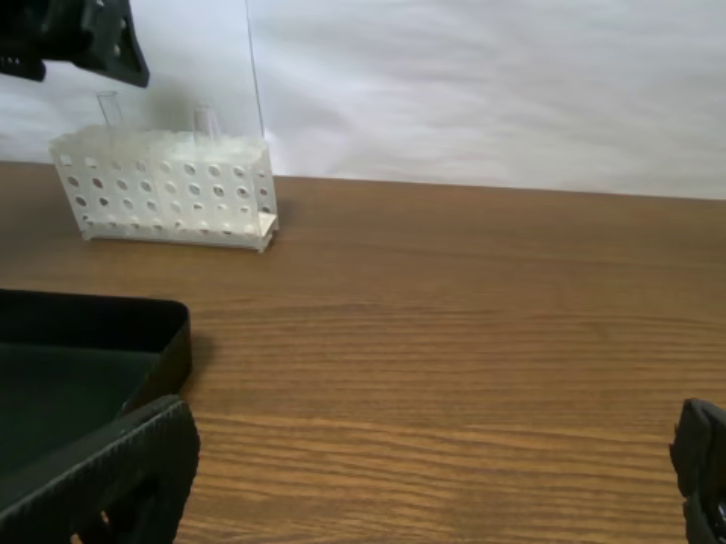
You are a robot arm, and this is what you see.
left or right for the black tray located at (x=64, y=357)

Pretty sure it's left.

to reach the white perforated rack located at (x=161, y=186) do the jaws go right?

No

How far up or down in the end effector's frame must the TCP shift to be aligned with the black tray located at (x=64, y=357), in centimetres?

The up/down offset of the black tray located at (x=64, y=357) from the tool axis, in the gripper's own frame, is 13.7 centimetres down.

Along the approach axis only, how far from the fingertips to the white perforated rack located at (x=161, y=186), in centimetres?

Around 35.3 centimetres to go.

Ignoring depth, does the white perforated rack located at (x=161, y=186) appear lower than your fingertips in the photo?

No.

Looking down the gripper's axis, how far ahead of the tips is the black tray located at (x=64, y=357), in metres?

Estimated 0.195 metres.

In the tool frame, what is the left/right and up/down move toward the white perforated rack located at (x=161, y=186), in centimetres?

Move the gripper 25.3 centimetres left and 6.5 centimetres down.

